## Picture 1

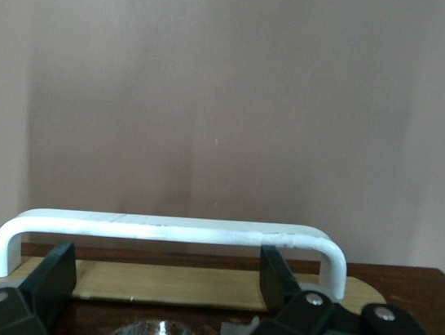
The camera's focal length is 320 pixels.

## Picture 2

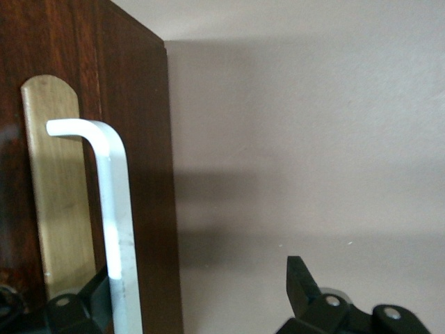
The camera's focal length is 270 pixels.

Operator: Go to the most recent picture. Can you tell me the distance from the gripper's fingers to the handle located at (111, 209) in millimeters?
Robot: 74
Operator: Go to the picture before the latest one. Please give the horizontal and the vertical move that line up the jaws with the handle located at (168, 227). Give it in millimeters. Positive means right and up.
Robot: 2, 25
